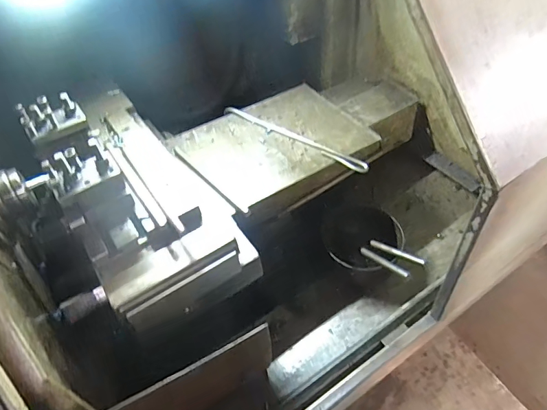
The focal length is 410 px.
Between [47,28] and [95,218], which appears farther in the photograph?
[47,28]

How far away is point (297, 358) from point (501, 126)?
1.881 ft

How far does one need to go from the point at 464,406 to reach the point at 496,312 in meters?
0.413

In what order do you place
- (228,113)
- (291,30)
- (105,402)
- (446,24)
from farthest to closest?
1. (291,30)
2. (228,113)
3. (105,402)
4. (446,24)

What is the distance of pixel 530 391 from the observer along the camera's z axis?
4.620ft

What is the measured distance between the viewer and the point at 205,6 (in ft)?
3.946

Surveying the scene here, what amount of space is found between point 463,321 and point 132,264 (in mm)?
1318

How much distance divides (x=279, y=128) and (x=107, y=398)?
0.647 m

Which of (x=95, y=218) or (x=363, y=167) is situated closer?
(x=95, y=218)

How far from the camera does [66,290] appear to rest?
2.813 ft

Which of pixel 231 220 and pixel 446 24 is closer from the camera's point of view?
pixel 446 24

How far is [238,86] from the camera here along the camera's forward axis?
1351 millimetres

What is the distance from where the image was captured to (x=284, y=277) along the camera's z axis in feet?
3.006

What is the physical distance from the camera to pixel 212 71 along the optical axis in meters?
1.312

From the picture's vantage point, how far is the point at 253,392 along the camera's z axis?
769 millimetres

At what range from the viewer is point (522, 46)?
20.19 inches

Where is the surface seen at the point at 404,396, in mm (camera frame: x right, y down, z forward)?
(437, 640, 1378)

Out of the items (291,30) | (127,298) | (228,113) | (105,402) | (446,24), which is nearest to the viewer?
(446,24)

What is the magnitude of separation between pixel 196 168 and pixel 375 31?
25.38 inches

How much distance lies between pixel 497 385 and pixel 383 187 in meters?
0.854

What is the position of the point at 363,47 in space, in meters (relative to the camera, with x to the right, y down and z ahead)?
(0.257, -0.451, 1.176)

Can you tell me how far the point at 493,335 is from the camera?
1505 mm

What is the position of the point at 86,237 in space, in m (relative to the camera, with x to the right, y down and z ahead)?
(-0.289, 0.051, 0.648)
